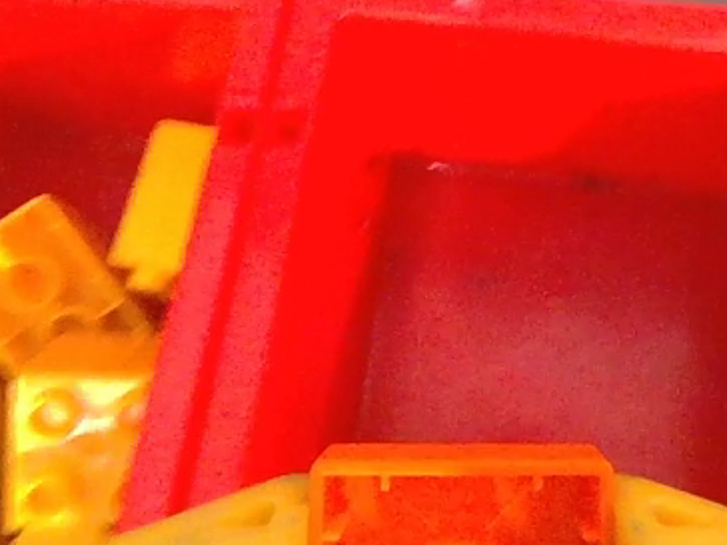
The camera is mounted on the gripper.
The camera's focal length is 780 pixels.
### What's the depth of the spot at pixel (676, 370) in this frame?
A: 197 mm
B: 102 mm
A: 197 mm

### What's the depth of the spot at pixel (462, 428) in this frame?
A: 418 mm
B: 204 mm
B: 204 mm

### What's the depth of the spot at pixel (0, 212) in this frame?
A: 243 mm
B: 121 mm
A: 243 mm

### What's the depth of the spot at pixel (242, 158) in this frame?
A: 96 mm
B: 149 mm
B: 149 mm

### What's the depth of the spot at pixel (406, 136) in this frame?
A: 203 mm
B: 364 mm
A: 203 mm

### What's the depth of the spot at pixel (520, 440) in this frame?
A: 138 mm
B: 201 mm
B: 201 mm

### What's the z-distance of the spot at pixel (560, 196) from the camera?
A: 212 mm
B: 99 mm
A: 212 mm

